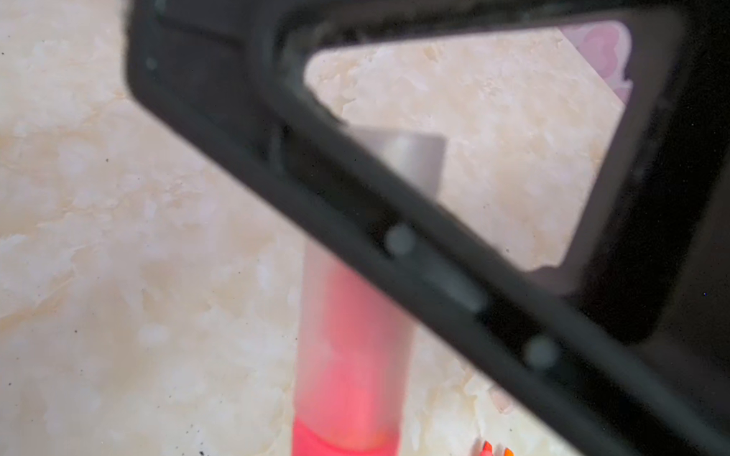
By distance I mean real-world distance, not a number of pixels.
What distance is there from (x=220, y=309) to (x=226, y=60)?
0.842ft

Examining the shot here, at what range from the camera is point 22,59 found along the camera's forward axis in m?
0.318

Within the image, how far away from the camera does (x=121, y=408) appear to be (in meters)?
0.235

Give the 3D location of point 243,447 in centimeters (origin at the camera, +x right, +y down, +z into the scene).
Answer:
(-6.7, 11.2, 24.9)

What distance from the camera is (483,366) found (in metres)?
0.044

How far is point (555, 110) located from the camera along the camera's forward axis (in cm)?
55.7

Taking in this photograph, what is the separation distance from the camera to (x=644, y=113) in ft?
0.223

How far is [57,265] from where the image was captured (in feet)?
0.847

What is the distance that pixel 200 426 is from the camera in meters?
0.246

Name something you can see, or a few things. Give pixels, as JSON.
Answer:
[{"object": "cap", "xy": [358, 332]}]

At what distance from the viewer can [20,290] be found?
244 millimetres

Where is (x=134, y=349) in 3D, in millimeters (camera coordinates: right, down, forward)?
(-128, 63, 252)

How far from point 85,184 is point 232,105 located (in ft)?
0.958

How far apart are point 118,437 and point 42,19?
286 mm

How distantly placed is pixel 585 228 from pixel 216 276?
0.256 metres
